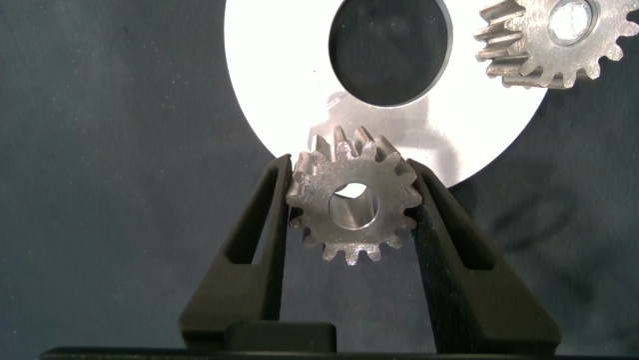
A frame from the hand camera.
The distance separating the white disc at pixel (290, 80) and the spot at pixel (439, 19) is roughly 68 millimeters.
Relative to the planetary gear at pixel (352, 205), the spot at pixel (22, 22) is further back by 31 millimeters.
Looking at the spot at pixel (90, 310) and the spot at pixel (484, 310), the camera sits closer to the spot at pixel (484, 310).
The 3D distance between the planetary gear at pixel (352, 205) and the spot at pixel (22, 22) comes to 167 millimeters.
Relative to the camera, the spot at pixel (176, 179) sits at a depth of 163 millimeters.
The camera is separated from the white disc at pixel (290, 80) by 141 millimeters.
Subtracting the depth of the spot at pixel (596, 44) from that of the spot at pixel (439, 19) gives 30 millimeters.
The camera's distance to the spot at pixel (524, 312) comes out to 67 millimeters.
